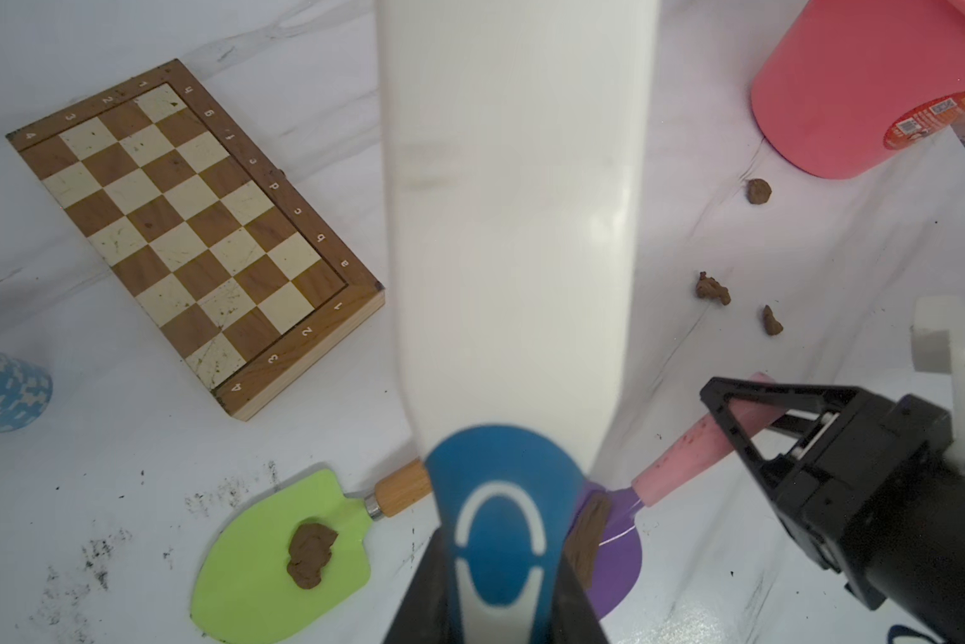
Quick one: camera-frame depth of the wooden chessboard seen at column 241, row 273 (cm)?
28.4 centimeters
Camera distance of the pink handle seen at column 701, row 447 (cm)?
24.4 centimeters
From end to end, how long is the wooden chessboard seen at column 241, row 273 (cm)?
24.1 centimeters
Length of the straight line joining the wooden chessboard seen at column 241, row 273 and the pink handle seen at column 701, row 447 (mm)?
305 millimeters
